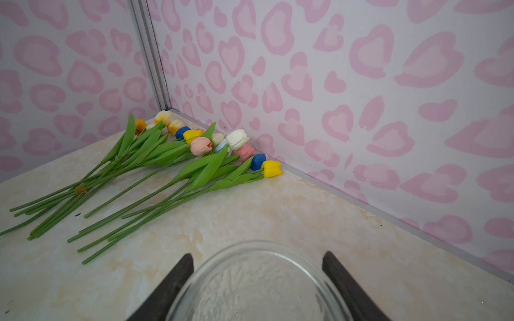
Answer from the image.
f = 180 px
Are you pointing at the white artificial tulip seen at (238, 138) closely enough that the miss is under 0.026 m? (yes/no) No
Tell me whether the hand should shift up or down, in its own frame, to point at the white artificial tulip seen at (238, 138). Down
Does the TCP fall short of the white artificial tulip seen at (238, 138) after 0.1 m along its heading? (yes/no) Yes
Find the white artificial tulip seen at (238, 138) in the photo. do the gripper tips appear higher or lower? Lower
